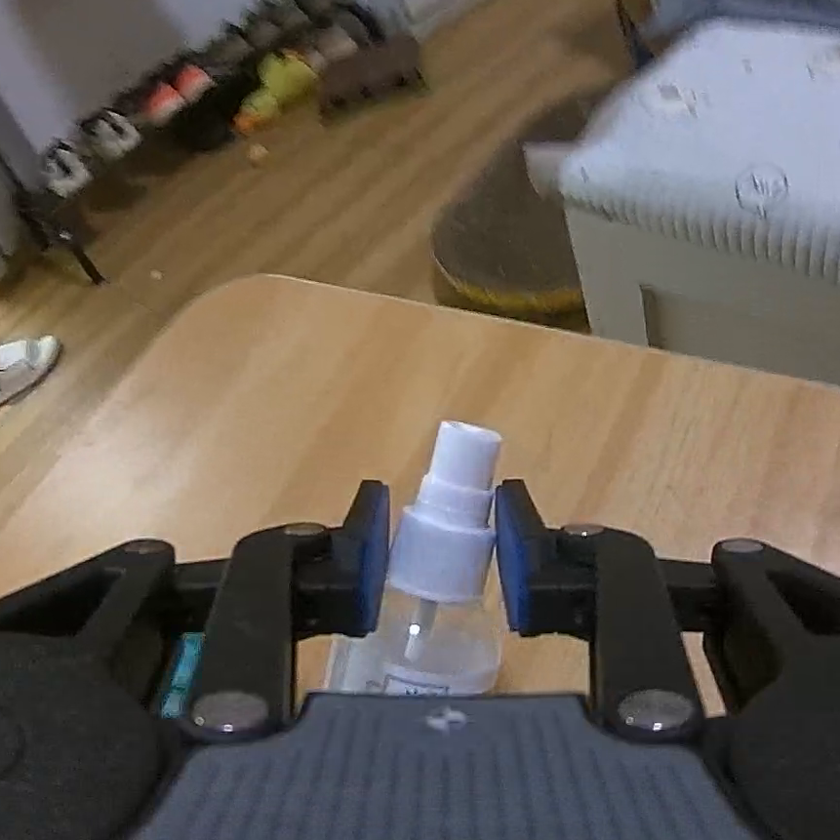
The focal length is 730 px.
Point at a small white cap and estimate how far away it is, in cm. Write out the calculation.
Position in the image: (443, 546)
Opposite edges: (430, 599), (472, 424)
Size in pixels = √((472 − 430)² + (599 − 424)²) = 180 px
Real size ≈ 3.6 cm
Depth = focal length × real size / size in pixels = 730 × 3.6 / 180 = 14.6 cm
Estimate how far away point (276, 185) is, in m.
1.544
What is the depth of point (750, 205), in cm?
42.6
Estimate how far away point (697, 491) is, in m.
0.220
